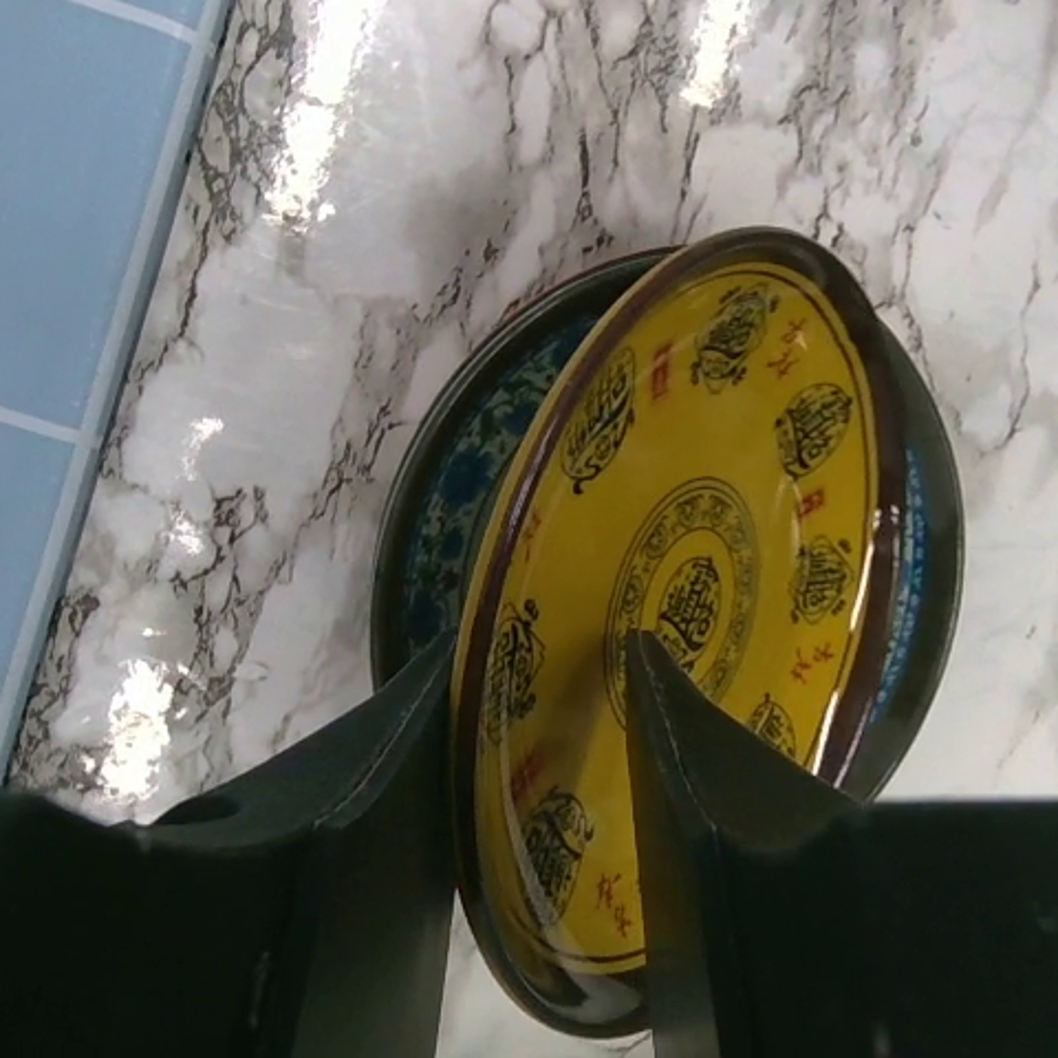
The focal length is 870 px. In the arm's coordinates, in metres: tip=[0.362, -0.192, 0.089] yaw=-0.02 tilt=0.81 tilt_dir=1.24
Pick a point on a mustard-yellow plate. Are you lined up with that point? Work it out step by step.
Mustard-yellow plate: pixel (702, 494)
Going straight down, the gripper lands at: (550, 648)
Gap right in the image: about 0.040 m
Gap up in the image: about 0.024 m
Image right, in the arm's axes = (cos(yaw), sin(yaw)) = (cos(-0.02), sin(-0.02)) = (1.000, -0.020)
Image up, in the arm's axes = (-sin(yaw), cos(yaw)) = (0.020, 1.000)
Move = gap right * image right + gap up * image up = 0.040 * (1.000, -0.020) + 0.024 * (0.020, 1.000) = (0.040, 0.023) m
Goal = tip + move = (0.362, -0.192) + (0.040, 0.023) = (0.402, -0.169) m
Distance to move = sqrt(0.040^2 + 0.023^2) = 0.046 m
Lined up (within 0.02 m)? 0.046 >= 0.02, so no
